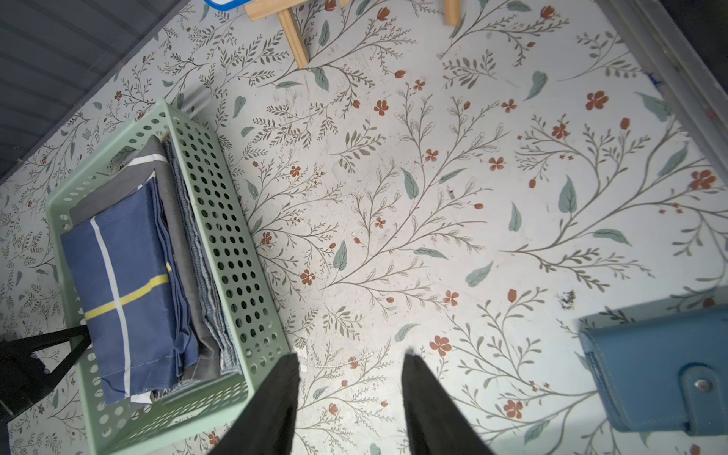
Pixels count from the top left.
Q1. What's the move from fingertips to the pale mint-green perforated plastic basket at (125, 429), per gripper axis? [centimetres] Number only. Use signs: + is right and down and forward.
A1. -29.3, 27.6, 11.6

Q2. tool tip to the grey cloth at (206, 285), distance please
[centimetres] Number only.
A2. 25.6

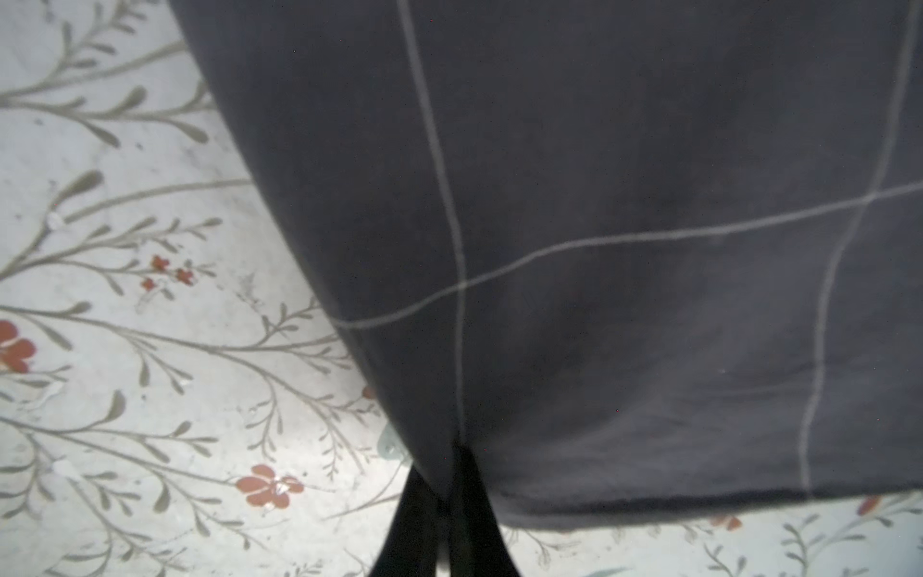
Q3. What's the move from fingertips to the dark grid-lined cloth at (597, 205), per gripper axis? [centimetres] Number only. Count right and down and forward as positive.
A3. 3.3, -7.0, 1.0

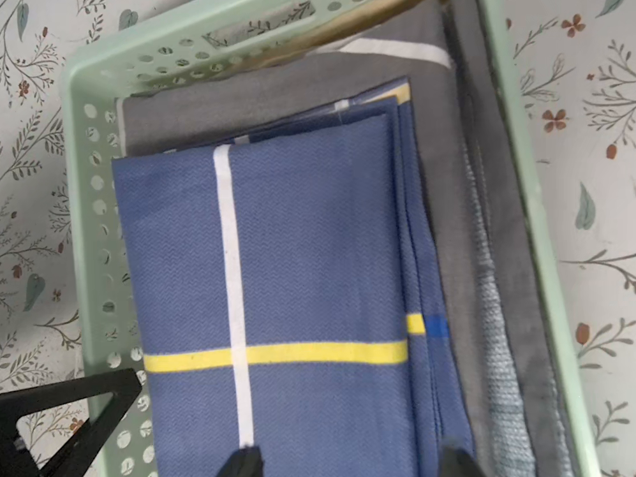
Q4. What's the move from fingertips to the pale mint-green perforated plastic basket at (170, 52), per gripper axis? [centimetres] Number only. Count right and down and forward as positive.
A4. -11.6, -6.0, 21.7

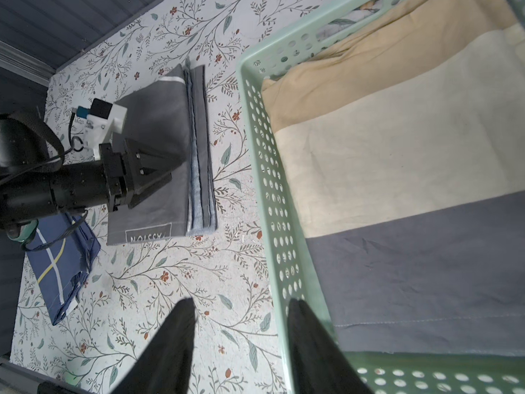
Q5. What's the move from fingertips to the pale mint-green perforated plastic basket at (508, 376), per gripper axis? [centimetres] Number only. Use signs: + is right and down and forward.
A5. 19.2, 11.3, 3.5

